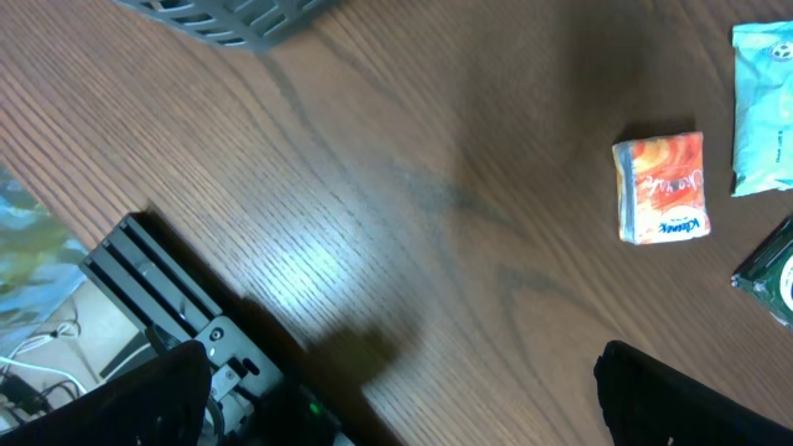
Input: How far must the fingertips go to be at the orange tissue pack (centimetres)? Just the number.
Output: 26.1
